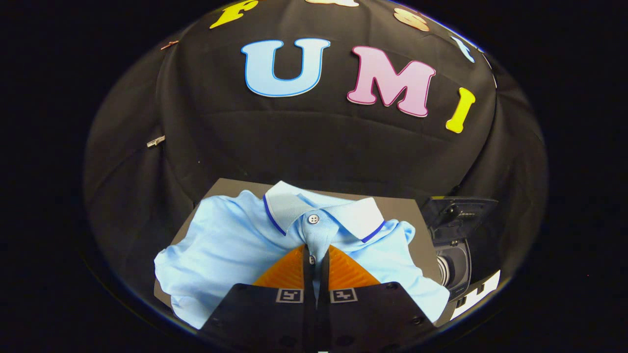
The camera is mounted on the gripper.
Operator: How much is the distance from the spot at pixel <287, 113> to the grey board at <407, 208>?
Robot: 0.552 meters.
